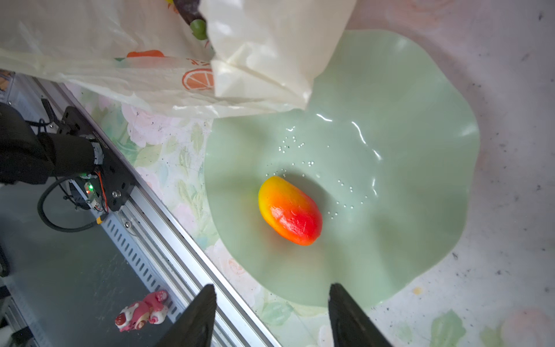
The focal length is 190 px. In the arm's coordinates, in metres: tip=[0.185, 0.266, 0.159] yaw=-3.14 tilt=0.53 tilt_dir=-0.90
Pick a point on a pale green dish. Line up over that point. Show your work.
Pale green dish: at (384, 133)
Spot straight below the gripper: (305, 232)
Gap right in the picture ~ 0.070 m
Gap up in the picture ~ 0.090 m
Picture right, in the arm's axes = (cos(yaw), sin(yaw)) = (cos(-3.14), sin(-3.14)) = (-1.000, -0.002)
Picture up, in the arm's axes = (-sin(yaw), cos(yaw)) = (0.002, -1.000)
Move = gap right * picture right + gap up * picture up = 0.070 * (-1.000, -0.002) + 0.090 * (0.002, -1.000) = (-0.070, -0.090) m
Goal = tip + move = (0.185, 0.266) + (-0.070, -0.090) = (0.115, 0.176) m
Length of the move = sqrt((-0.070)**2 + (-0.090)**2) = 0.114 m
Lined up already (within 0.02 m)? 0.114 >= 0.02, so no
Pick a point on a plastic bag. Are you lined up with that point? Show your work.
Plastic bag: at (72, 41)
Spot straight below the gripper: (305, 232)
Gap right in the picture ~ -0.200 m
Gap up in the picture ~ 0.167 m
Picture right, in the arm's axes = (cos(yaw), sin(yaw)) = (cos(-3.14), sin(-3.14)) = (-1.000, -0.002)
Picture up, in the arm's axes = (-sin(yaw), cos(yaw)) = (0.002, -1.000)
Move = gap right * picture right + gap up * picture up = -0.200 * (-1.000, -0.002) + 0.167 * (0.002, -1.000) = (0.200, -0.167) m
Goal = tip + move = (0.185, 0.266) + (0.200, -0.167) = (0.385, 0.099) m
Length of the move = sqrt(0.200**2 + (-0.167)**2) = 0.261 m
Lined up (within 0.02 m)? 0.261 >= 0.02, so no
